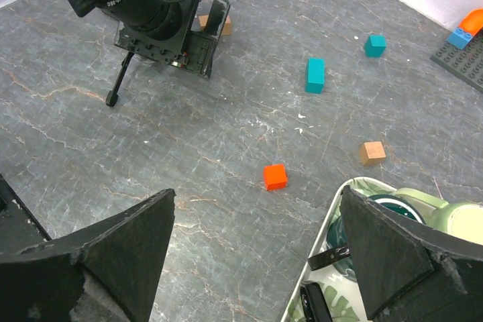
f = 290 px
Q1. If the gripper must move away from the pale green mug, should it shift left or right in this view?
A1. Left

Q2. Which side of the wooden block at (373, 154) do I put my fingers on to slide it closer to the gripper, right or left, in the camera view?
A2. Right

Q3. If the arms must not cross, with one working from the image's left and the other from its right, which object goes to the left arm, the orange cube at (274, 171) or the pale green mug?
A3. The orange cube

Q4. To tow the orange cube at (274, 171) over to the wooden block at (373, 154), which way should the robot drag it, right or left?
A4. Right

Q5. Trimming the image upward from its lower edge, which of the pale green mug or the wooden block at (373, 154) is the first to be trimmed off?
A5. The pale green mug

